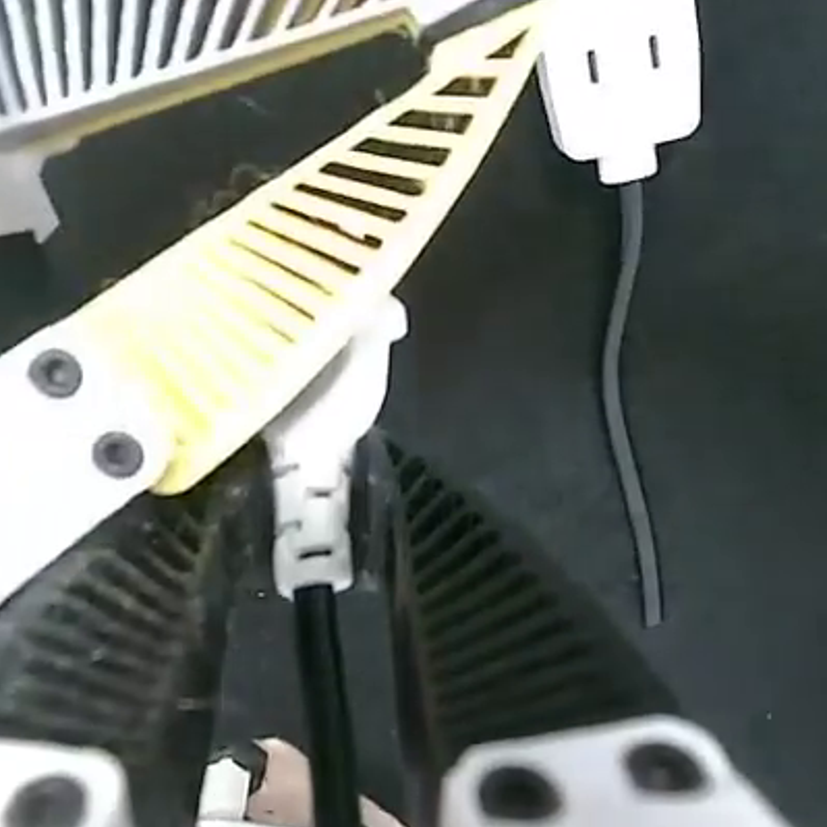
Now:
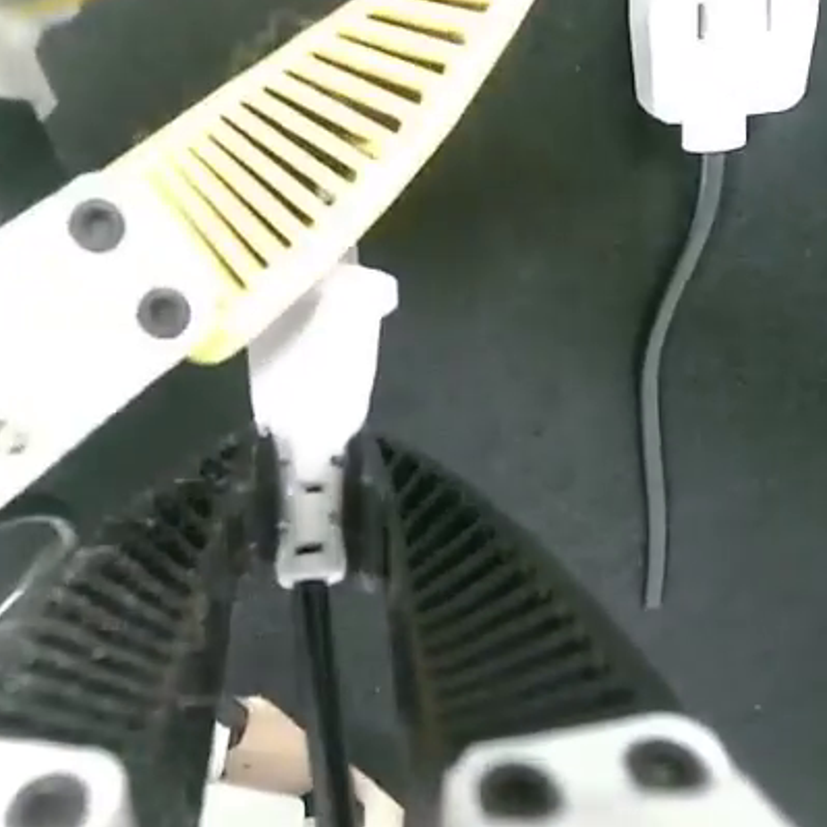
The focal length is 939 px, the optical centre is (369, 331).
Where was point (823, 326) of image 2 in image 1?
[777, 332]
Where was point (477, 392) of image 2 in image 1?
[454, 422]
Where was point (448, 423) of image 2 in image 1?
[431, 454]
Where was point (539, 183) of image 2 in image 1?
[487, 221]
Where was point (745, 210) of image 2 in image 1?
[684, 229]
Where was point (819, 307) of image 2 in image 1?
[770, 314]
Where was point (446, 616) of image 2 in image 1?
on the gripper
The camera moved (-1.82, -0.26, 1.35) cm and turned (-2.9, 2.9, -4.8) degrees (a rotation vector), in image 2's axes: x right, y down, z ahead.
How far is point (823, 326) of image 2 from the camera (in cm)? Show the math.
Match in image 1: (777, 332)
Lens distortion: small
Without the rotation = (777, 332) rotated by (2.9, -2.9, 4.8) degrees = (722, 316)
Disparity in x = 722 - 823 = -101 px
Pixels from centre = 722 - 369 = 353 px
Depth = (focal length * move right - pixels from centre * move ahead) / disparity = (939 * (-1.82) - 353 * 1.35) / (-101) = (-1708.98 - 476.55) / (-101) = -2185.53 / (-101) = 21.6 cm
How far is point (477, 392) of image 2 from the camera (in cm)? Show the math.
Match in image 1: (454, 422)
Lens distortion: small
Without the rotation = (454, 422) rotated by (2.9, -2.9, 4.8) degrees = (400, 379)
Disparity in x = 400 - 477 = -77 px
Pixels from centre = 400 - 369 = 31 px
Depth = (focal length * move right - pixels from centre * move ahead) / disparity = (939 * (-1.82) - 31 * 1.35) / (-77) = (-1708.98 - 41.85) / (-77) = -1750.83 / (-77) = 22.7 cm
